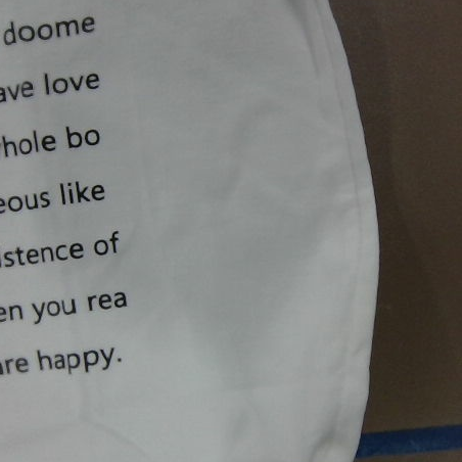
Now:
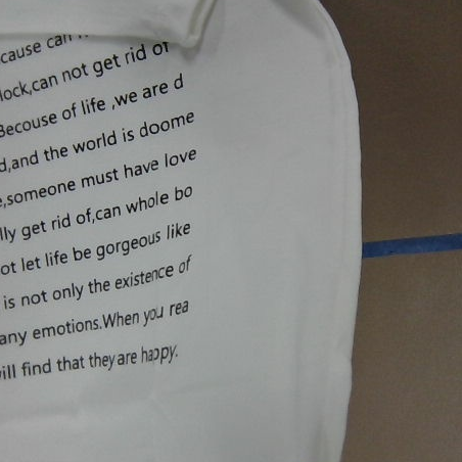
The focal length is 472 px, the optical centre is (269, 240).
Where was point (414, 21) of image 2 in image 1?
[395, 122]
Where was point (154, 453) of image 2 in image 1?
out of view
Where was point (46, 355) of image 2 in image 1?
out of view
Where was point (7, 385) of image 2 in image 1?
out of view
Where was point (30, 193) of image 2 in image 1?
out of view
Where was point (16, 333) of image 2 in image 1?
out of view
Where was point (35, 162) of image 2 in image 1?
out of view
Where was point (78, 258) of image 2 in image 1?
out of view
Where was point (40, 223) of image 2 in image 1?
out of view
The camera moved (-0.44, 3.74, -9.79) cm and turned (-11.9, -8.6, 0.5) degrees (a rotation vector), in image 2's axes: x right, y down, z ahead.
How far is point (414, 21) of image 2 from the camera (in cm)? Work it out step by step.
Match in image 1: (395, 122)
Lens distortion: small
With the camera's turn undone = (395, 122) rotated by (11.9, 8.6, -0.5) degrees = (487, -2)
Parallax in x = 487 - 414 = 73 px
Pixels from centre = 487 - 269 = 218 px
Depth = (focal length · move right - pixels from centre · move ahead) / parallax = (472 · (-0.44) - 218 · (-9.79)) / 73 = (-207.68 - (-2134.22)) / 73 = 1926.54 / 73 = 26.4 cm
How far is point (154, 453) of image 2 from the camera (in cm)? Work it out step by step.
Match in image 1: out of view, so can't triangulate
Depth by eye ≈ 27.2 cm
